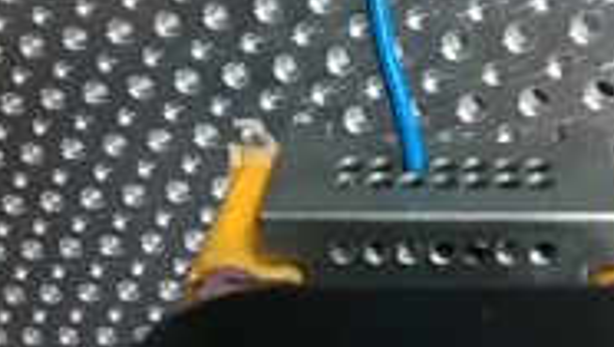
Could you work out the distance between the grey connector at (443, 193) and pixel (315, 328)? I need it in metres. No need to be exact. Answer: roughly 0.03 m
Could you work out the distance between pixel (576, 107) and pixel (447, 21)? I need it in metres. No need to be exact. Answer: roughly 0.05 m
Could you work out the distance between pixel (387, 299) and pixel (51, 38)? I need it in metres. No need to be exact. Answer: roughly 0.29 m
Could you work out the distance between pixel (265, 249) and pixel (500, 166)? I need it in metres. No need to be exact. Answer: roughly 0.03 m
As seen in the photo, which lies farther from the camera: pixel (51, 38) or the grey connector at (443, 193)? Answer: Pixel (51, 38) is more distant.
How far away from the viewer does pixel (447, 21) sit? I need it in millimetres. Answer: 286 mm from the camera.
